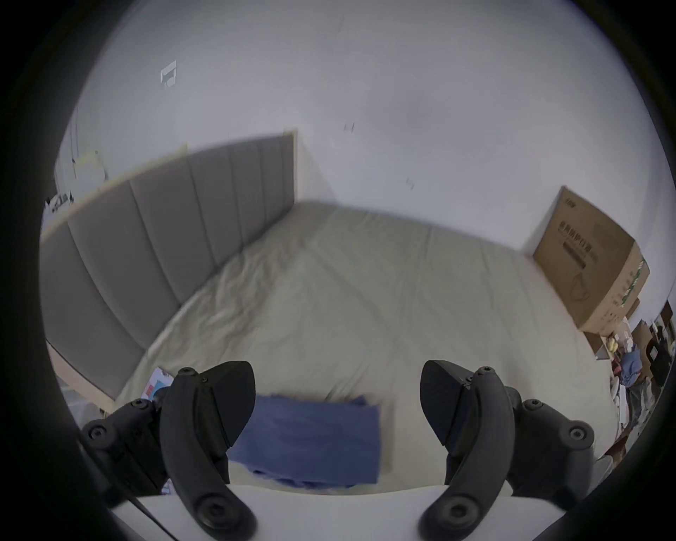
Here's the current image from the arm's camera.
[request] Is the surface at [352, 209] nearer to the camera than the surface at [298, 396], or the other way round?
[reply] surface at [298, 396]
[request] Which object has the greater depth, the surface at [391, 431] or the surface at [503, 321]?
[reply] surface at [503, 321]
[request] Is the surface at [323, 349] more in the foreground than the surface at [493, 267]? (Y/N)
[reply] Y.
